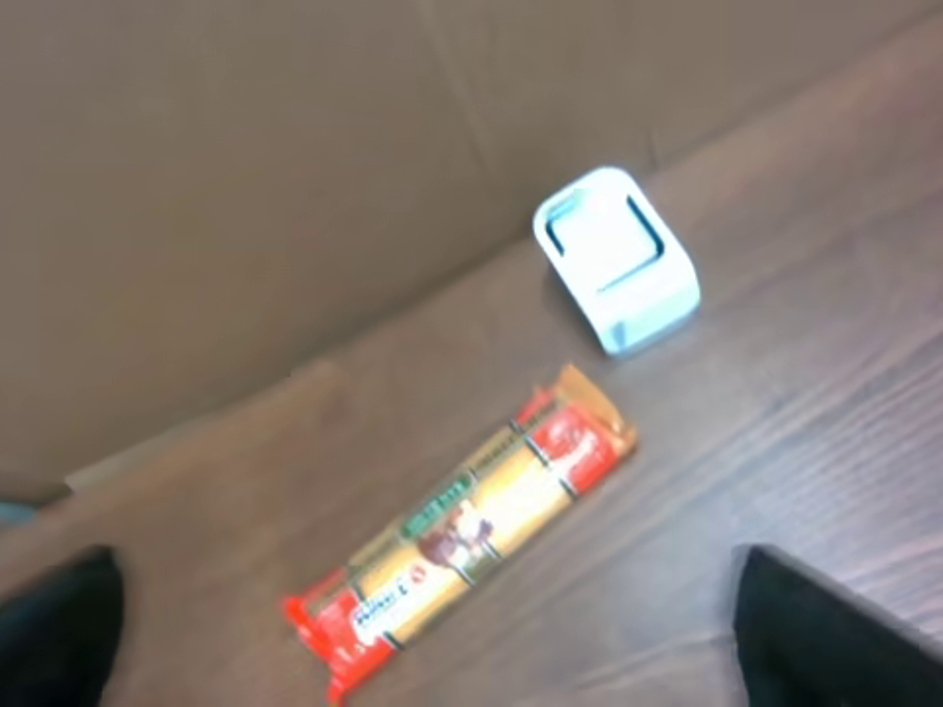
The actual length of the white scanner is close to 14.4cm.
The white scanner is roughly 9.3cm across.
Going straight from the snack packet seen at (456, 531) to the white scanner seen at (617, 256) covers 25.5cm.
By my estimate, the white scanner is 50.6cm from the camera.
